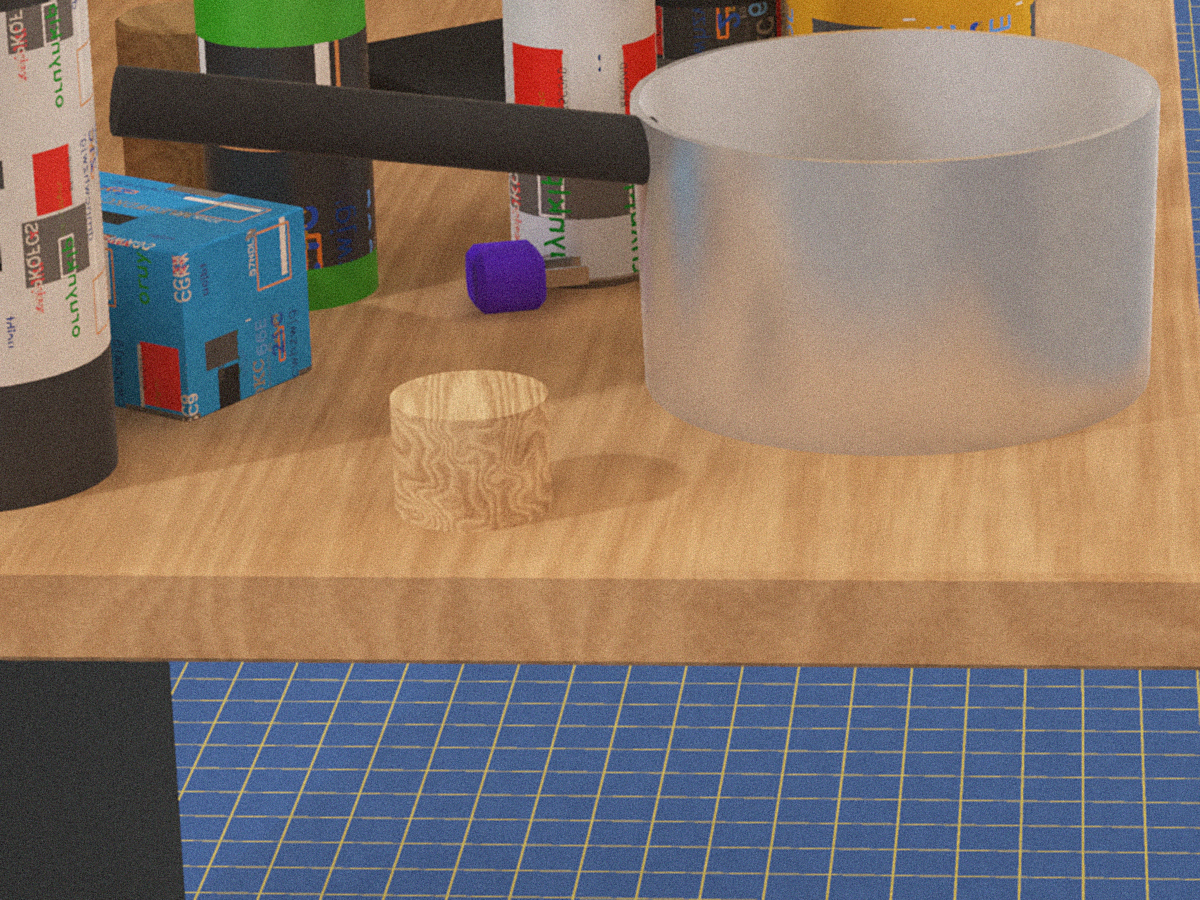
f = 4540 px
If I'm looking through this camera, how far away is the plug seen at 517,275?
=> Approximately 5.1 feet.
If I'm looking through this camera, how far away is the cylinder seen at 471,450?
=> Approximately 4.4 feet.
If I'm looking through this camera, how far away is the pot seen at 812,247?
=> Approximately 4.6 feet.
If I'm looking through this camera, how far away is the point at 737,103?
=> Approximately 5.0 feet.
